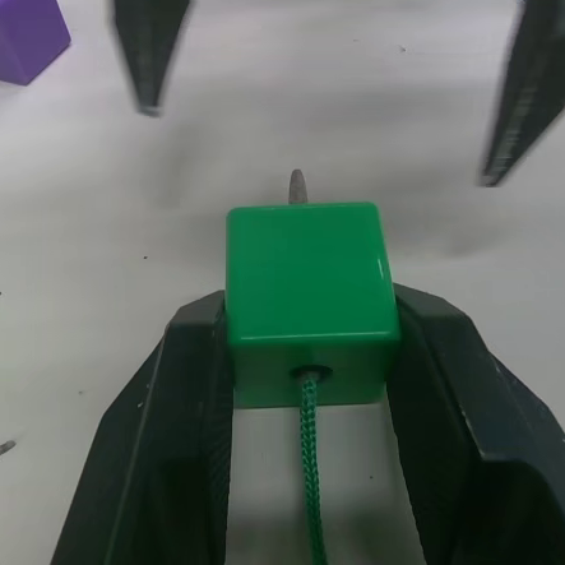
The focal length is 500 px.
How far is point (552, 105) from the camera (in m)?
0.087
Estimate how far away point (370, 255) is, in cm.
8.5
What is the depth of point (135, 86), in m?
0.107
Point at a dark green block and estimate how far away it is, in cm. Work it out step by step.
Position in the image: (306, 290)
Edges: (308, 202), (316, 404)
Span in pixels = sqrt((316 - 308)^2 + (404 - 202)^2) = 202 px
True span ≈ 3.5 cm
Distance = focal length * true span / span in pixels = 500 * 3.5 / 202 = 8.7 cm
